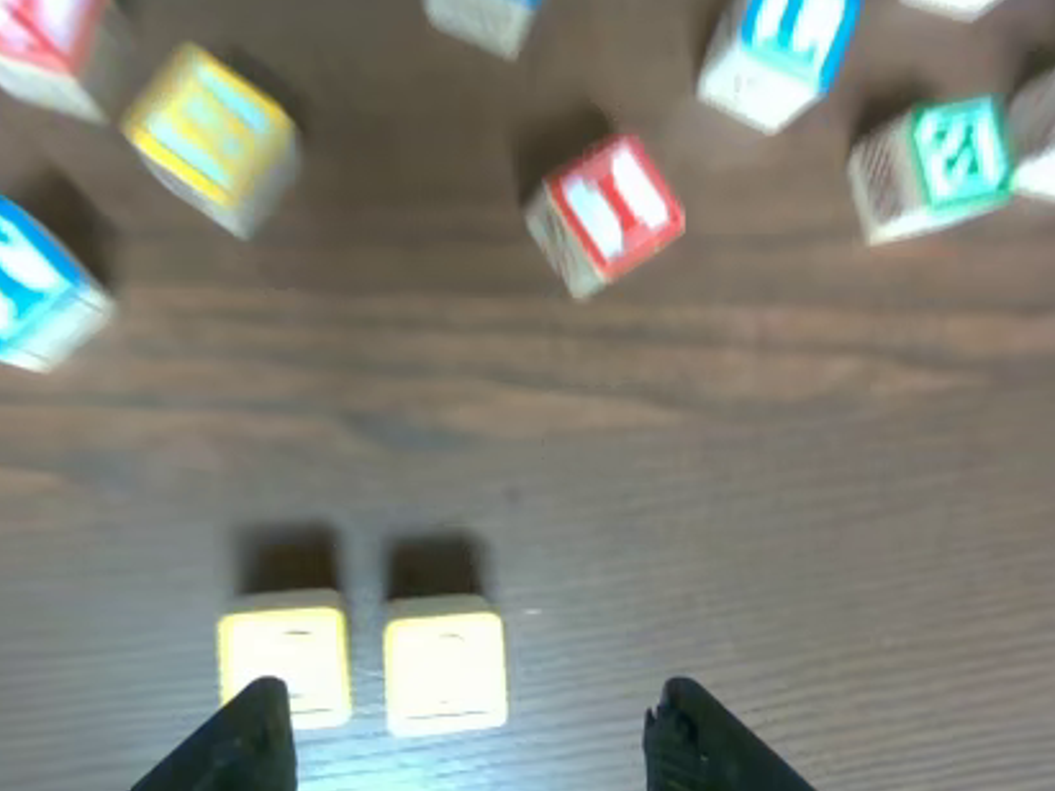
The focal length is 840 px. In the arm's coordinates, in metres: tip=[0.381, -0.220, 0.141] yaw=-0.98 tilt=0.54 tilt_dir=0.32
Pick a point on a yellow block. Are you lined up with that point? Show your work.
Yellow block: at (286, 633)
Spot straight below the gripper: (378, 576)
Gap right in the image ≈ -0.025 m
Gap up in the image ≈ -0.010 m
Image right, in the arm's axes = (cos(yaw), sin(yaw)) = (cos(-0.98), sin(-0.98)) = (0.557, -0.830)
Image up, in the arm's axes = (-sin(yaw), cos(yaw)) = (0.830, 0.557)
Move = gap right * image right + gap up * image up = -0.025 * (0.557, -0.830) + (-0.010) * (0.830, 0.557) = (-0.022, 0.015) m
Target = tip + move = (0.381, -0.220) + (-0.022, 0.015) = (0.359, -0.205) m
Length of the move = sqrt((-0.022)^2 + 0.015^2) = 0.027 m
Lined up (within 0.02 m)? 0.027 >= 0.02, so no
